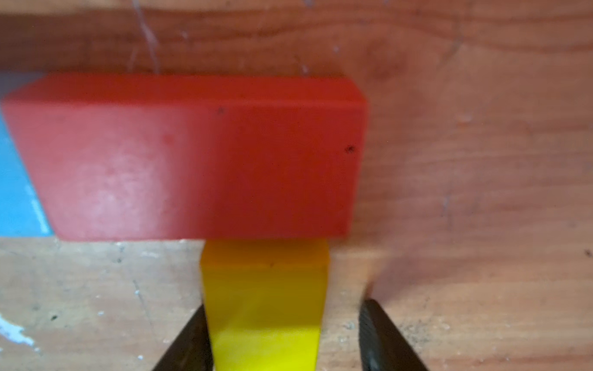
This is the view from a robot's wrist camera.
(1) How far do you reckon the surface at [47, 307] is from the red block at [197, 159]?
a) 0.051 m
b) 0.030 m
c) 0.086 m
Solution: c)
(2) How far do you reckon the surface at [160, 233] is from the yellow block at [265, 330]?
a) 0.038 m
b) 0.067 m
Solution: a)
(3) How far do you reckon the surface at [148, 355] is from the surface at [234, 222]?
a) 0.158 m
b) 0.084 m
c) 0.299 m
d) 0.565 m
Solution: b)
(4) How far do you reckon the surface at [35, 235] is from the surface at [537, 339]?
a) 0.168 m
b) 0.099 m
c) 0.286 m
d) 0.058 m
Solution: a)
(5) Work out how far the surface at [234, 222] is from the camera's viewpoint.
a) 0.061 m
b) 0.096 m
c) 0.152 m
d) 0.241 m
Solution: a)
(6) Can you tell how far the red block at [197, 159] is from the camera?
a) 0.078 m
b) 0.035 m
c) 0.023 m
d) 0.052 m
Solution: d)
(7) Which of these two is further from the camera: the surface at [47, 307], the surface at [35, 235]?
a) the surface at [35, 235]
b) the surface at [47, 307]
Solution: b)
(8) Is the surface at [160, 233] further back in the scene than the surface at [148, 355]?
a) No
b) Yes
Solution: a)
